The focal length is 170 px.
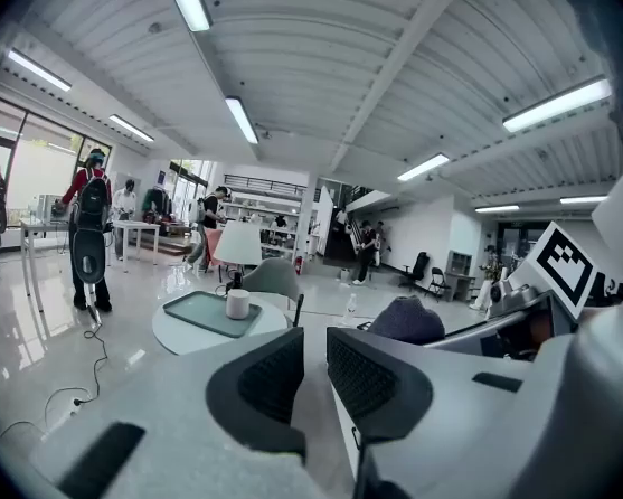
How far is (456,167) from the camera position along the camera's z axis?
8.124 ft

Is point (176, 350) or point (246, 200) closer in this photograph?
point (176, 350)

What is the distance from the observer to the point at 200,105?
1.933m

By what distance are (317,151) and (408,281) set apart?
4.281m

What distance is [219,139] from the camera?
3.035 meters

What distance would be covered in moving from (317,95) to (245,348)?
2.693m

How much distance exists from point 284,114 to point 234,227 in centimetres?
261.3

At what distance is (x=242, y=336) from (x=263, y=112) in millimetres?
3079

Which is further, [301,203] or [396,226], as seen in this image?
[396,226]

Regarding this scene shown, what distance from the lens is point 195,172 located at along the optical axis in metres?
4.350

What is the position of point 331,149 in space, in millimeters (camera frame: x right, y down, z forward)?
(412, -2072, 3175)

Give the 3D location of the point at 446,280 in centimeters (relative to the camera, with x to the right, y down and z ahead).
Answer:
(346.8, 80.6, 363.0)

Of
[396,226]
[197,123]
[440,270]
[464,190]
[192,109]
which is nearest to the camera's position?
[192,109]

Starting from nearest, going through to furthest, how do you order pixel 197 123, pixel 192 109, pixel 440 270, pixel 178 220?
pixel 192 109, pixel 197 123, pixel 440 270, pixel 178 220

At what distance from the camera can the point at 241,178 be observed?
175.22 inches

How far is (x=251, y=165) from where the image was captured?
4051 mm

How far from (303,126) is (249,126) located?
92.9 centimetres

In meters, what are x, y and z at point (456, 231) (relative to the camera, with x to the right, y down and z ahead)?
(3.819, -0.472, 3.620)

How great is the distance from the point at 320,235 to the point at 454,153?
384.3cm

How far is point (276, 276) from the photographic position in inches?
49.41

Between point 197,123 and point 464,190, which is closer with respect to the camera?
point 197,123

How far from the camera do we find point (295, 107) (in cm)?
207.1

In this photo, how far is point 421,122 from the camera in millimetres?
1772
